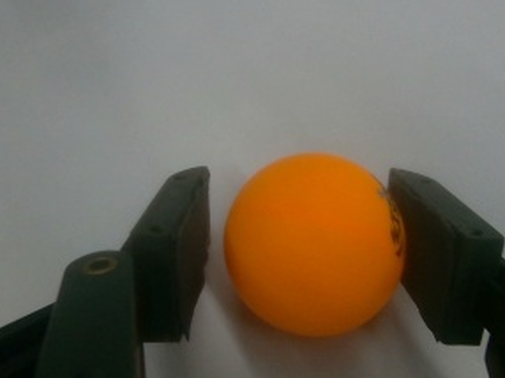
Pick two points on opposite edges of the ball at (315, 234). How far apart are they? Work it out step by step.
Real size ≈ 4.0 cm
Edges: (315, 152), (315, 336)
Apparent size = 336 - 152 = 184 px
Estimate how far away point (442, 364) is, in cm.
9.7
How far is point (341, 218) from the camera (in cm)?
7.7
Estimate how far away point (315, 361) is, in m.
0.098
